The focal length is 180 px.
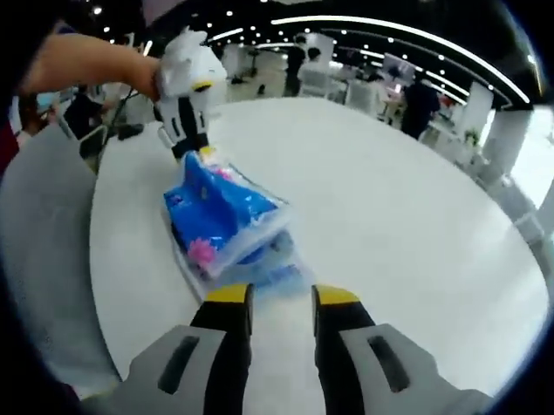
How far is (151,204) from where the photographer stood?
23.6 centimetres

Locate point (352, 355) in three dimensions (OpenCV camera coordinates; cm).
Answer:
(2.6, 5.2, 4.5)

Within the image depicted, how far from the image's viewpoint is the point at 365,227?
243mm

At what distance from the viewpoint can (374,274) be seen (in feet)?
0.61

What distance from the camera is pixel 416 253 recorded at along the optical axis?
0.21 meters

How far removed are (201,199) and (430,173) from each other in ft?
2.06

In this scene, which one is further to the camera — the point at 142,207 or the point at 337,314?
the point at 142,207

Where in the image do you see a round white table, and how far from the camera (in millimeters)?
[408,224], 253 millimeters

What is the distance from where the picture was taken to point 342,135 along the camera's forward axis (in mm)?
514

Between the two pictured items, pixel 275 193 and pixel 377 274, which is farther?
pixel 275 193

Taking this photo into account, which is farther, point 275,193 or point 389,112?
point 389,112

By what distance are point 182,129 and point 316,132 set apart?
389mm

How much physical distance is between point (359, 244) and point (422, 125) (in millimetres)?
2654

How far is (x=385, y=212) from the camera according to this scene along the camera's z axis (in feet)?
0.89

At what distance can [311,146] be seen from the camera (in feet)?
1.39

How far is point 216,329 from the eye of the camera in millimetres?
60

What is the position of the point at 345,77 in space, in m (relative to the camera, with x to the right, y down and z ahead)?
(1.279, -2.443, 2.658)

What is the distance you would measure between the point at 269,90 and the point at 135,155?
16.971 feet
